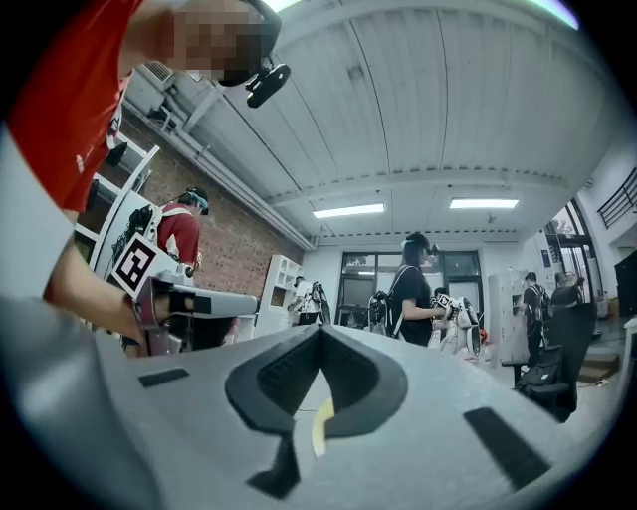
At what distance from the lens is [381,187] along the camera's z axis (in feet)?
6.701

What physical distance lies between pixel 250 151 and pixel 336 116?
1406mm

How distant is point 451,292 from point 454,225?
1568 mm

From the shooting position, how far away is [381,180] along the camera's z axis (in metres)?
2.007

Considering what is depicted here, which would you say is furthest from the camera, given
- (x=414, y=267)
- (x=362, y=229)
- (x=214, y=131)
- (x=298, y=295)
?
(x=362, y=229)

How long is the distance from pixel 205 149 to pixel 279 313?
2983 mm

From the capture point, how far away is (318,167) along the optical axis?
2148 millimetres

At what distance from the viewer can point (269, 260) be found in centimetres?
334.3

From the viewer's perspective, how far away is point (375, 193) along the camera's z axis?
2.453 metres

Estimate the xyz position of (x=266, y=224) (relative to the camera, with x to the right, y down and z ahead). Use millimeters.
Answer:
(-1231, -608, 3280)

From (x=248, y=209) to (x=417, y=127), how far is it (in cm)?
309.0

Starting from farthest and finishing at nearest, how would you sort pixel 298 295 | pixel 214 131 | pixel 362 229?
pixel 362 229
pixel 298 295
pixel 214 131

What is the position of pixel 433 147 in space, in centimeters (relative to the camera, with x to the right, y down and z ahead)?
(143.0, -130.5, 139.7)

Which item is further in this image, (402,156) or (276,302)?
(276,302)

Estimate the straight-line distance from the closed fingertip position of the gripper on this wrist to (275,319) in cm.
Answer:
304.5

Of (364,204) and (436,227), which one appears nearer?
(364,204)

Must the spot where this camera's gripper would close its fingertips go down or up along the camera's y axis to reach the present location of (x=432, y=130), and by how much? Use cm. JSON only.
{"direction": "up", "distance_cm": 145.0}

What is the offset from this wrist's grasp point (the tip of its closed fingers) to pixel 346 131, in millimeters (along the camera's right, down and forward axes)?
(332, -1505, 1422)

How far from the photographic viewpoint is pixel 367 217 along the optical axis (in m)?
3.180

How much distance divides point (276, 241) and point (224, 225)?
137.2 centimetres

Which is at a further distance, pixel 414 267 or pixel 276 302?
pixel 276 302

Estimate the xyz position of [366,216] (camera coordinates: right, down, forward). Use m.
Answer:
(1.017, -0.756, 3.146)

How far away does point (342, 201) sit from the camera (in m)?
2.832

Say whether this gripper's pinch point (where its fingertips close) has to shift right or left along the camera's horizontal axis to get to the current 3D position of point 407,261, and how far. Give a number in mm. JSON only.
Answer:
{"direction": "right", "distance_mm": 678}

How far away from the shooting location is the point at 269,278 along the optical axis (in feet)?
10.373

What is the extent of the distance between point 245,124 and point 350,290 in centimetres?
408.3

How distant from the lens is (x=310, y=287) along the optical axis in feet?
9.708
